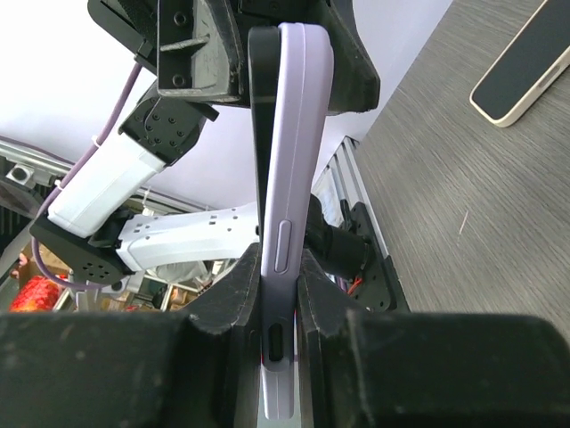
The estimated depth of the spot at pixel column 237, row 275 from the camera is 10.4 centimetres.
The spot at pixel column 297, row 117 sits 8.6 centimetres from the camera.
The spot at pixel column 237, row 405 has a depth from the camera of 6.5 centimetres.
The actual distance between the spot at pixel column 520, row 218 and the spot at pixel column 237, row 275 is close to 27.0 centimetres.
